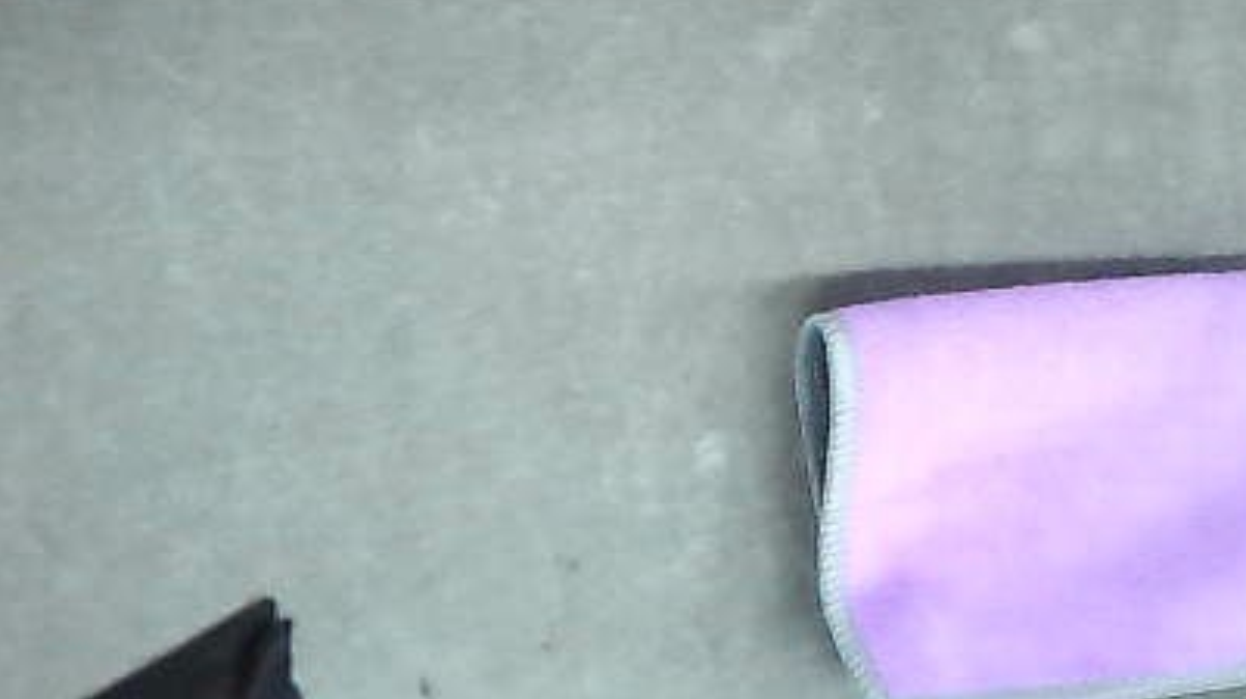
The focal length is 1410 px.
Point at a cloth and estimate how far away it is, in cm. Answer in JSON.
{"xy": [1073, 476], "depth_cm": 37.3}
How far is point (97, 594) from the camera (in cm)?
30.7
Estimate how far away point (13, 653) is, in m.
0.301
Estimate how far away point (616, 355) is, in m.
0.349
